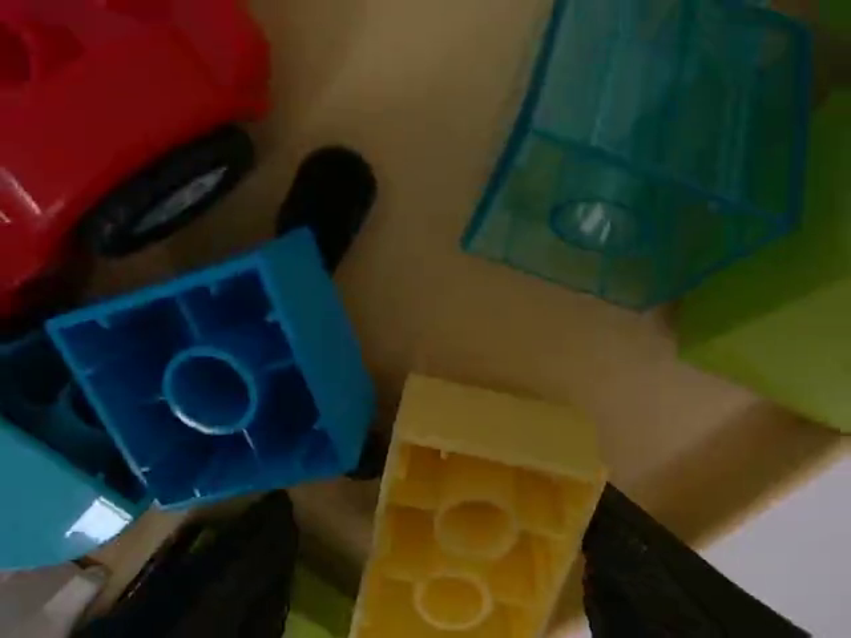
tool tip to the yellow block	0.016 meters
